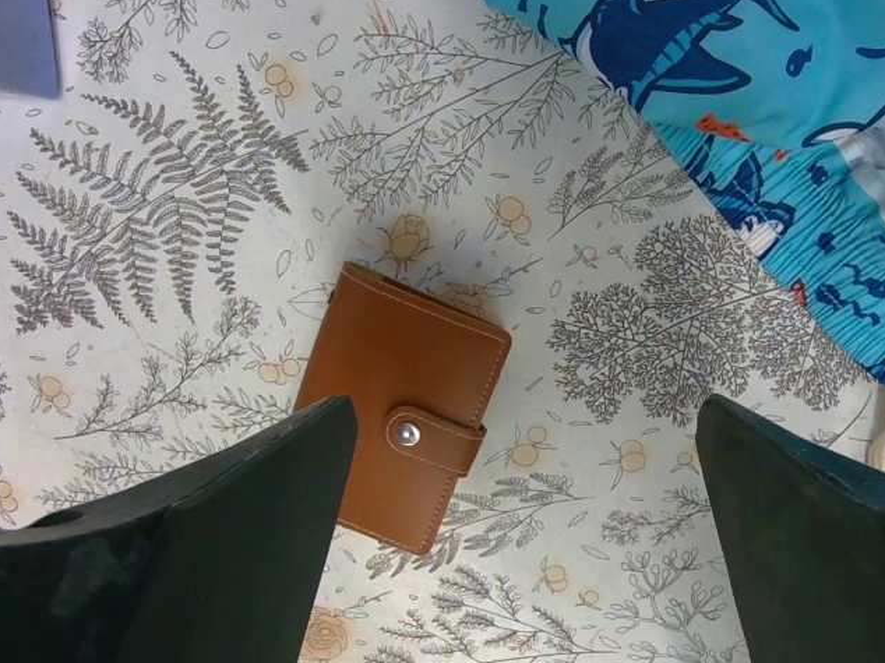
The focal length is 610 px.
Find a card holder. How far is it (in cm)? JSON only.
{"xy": [408, 355], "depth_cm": 24.0}
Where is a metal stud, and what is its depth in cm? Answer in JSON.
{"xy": [408, 431], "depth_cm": 24.2}
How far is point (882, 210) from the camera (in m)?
0.214
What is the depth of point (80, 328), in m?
0.269
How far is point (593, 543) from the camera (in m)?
0.275
